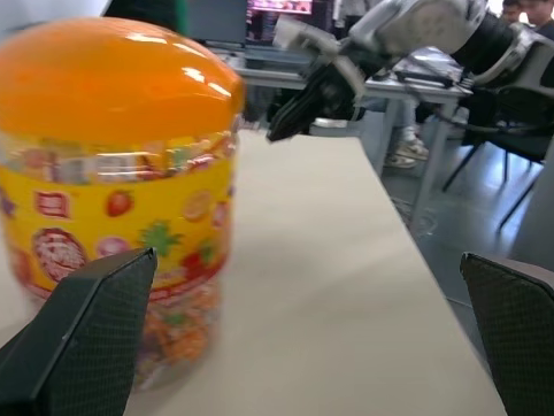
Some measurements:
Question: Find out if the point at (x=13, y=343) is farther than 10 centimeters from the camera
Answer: No

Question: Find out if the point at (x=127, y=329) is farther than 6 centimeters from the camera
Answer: Yes

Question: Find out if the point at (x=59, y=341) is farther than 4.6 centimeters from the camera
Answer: Yes

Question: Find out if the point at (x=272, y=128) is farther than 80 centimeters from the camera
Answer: No

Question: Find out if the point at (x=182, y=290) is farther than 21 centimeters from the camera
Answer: Yes

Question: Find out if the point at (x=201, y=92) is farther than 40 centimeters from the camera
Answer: No

